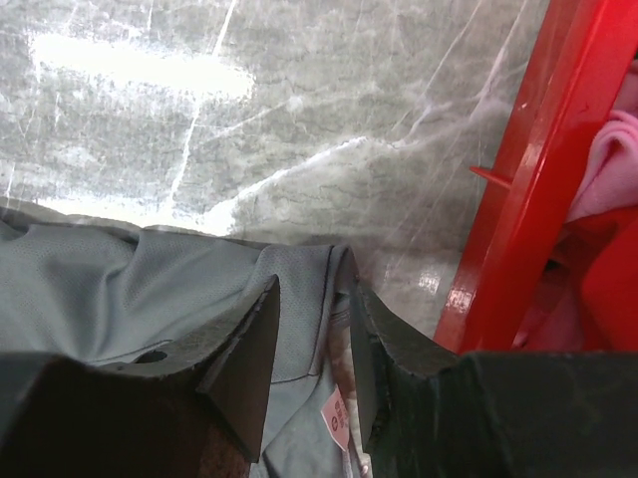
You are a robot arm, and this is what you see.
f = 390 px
(1) How far off is pixel [76, 245] from whoever took this picture?
A: 36.3 centimetres
B: 10.8 centimetres
C: 19.8 centimetres
D: 66.4 centimetres
Solution: C
(2) Find the real distance, not the image one, between pixel [66, 248] and pixel [76, 245].
Solution: 0.5 centimetres
(3) Depth of pixel [585, 72] from the viewer?
A: 10.2 centimetres
B: 2.9 centimetres
C: 19.0 centimetres
D: 5.5 centimetres
Solution: A
(4) Compared with pixel [227, 339], is pixel [343, 298] closer to the camera?
A: No
B: Yes
Solution: A
